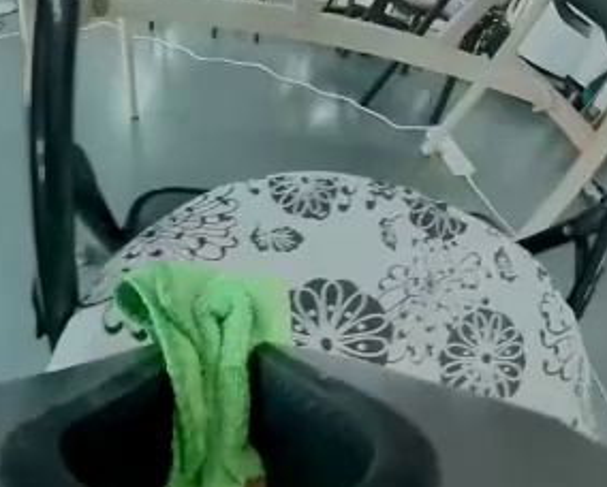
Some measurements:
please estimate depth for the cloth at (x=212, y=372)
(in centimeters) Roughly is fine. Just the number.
10
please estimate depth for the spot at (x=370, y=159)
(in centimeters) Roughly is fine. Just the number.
101
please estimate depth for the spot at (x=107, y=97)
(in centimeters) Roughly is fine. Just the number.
82
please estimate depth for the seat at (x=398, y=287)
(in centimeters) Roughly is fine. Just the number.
25
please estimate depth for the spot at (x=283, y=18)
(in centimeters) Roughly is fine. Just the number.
45
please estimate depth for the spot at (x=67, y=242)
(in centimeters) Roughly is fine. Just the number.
13
